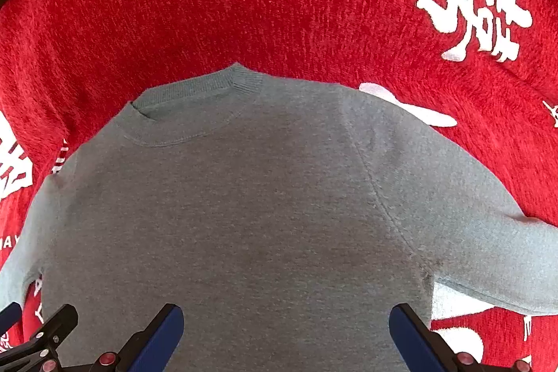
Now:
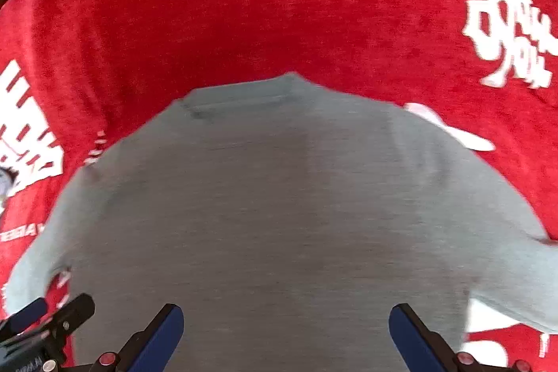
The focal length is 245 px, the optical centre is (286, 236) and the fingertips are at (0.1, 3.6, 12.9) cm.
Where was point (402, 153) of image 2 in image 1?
[350, 133]
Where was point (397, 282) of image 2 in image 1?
[348, 270]
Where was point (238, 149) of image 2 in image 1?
[184, 145]
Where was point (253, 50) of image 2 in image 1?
[197, 45]
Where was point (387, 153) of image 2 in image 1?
[334, 135]
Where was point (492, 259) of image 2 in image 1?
[458, 239]
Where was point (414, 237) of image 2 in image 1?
[365, 220]
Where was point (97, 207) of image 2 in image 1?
[61, 213]
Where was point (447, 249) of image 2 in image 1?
[402, 231]
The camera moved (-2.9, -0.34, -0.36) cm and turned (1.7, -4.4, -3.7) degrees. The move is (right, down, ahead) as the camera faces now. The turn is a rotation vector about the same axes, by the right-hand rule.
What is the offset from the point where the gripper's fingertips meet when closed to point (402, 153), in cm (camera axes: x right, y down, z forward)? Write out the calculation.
In image 1: (350, 133)
Lens distortion: too large to triangulate
Estimated depth ≈ 19.9 cm
Right of the camera ≈ 10.7 cm
Down from the camera ≈ -7.7 cm
Offset = (right, down, depth) - fingertips = (10.7, -7.7, 19.9) - (0.1, 3.6, 12.9) = (10.6, -11.3, 7.0) cm
Between the fingers? no
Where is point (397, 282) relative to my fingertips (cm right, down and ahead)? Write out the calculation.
In image 1: (348, 270)
Lens distortion: too large to triangulate
Estimated depth ≈ 17.3 cm
Right of the camera ≈ 8.5 cm
Down from the camera ≈ 3.6 cm
Offset = (right, down, depth) - fingertips = (8.5, 3.6, 17.3) - (0.1, 3.6, 12.9) = (8.4, 0.0, 4.4) cm
Between the fingers? no
